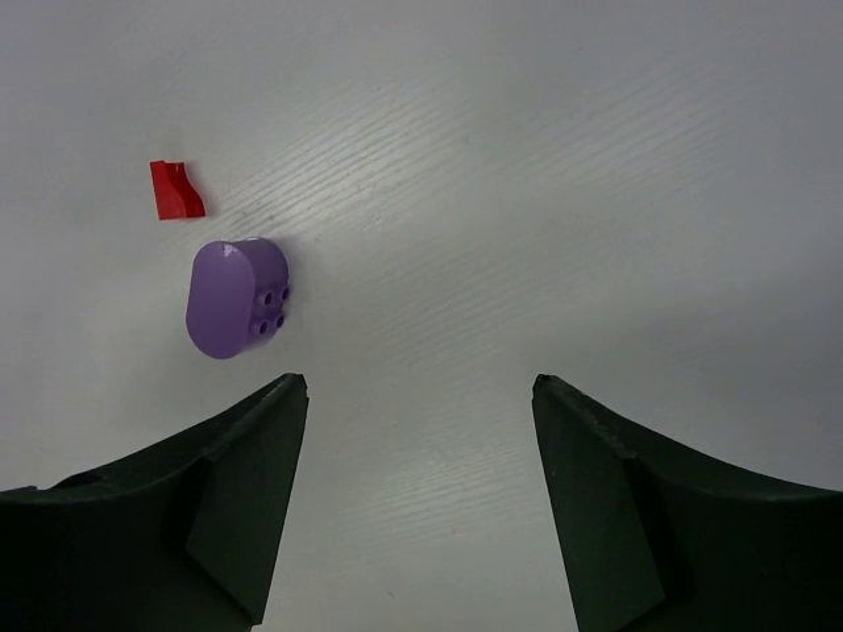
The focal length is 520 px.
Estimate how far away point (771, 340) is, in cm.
21.8
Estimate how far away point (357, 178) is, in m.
0.26
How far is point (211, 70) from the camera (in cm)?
27.4
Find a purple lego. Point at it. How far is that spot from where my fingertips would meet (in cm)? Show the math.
Where the fingertips would meet: at (417, 386), depth ≈ 14.9 cm
Purple lego: at (241, 277), depth ≈ 25.8 cm
Forward = object depth - fingertip depth = 25.8 - 14.9 = 10.9 cm
Right of the fingertips ≈ -8.7 cm
Down from the fingertips ≈ -3.9 cm
Total distance = sqrt(forward^2 + right^2 + down^2) = sqrt(10.9^2 + (-8.7)^2 + (-3.9)^2) = 14.5 cm
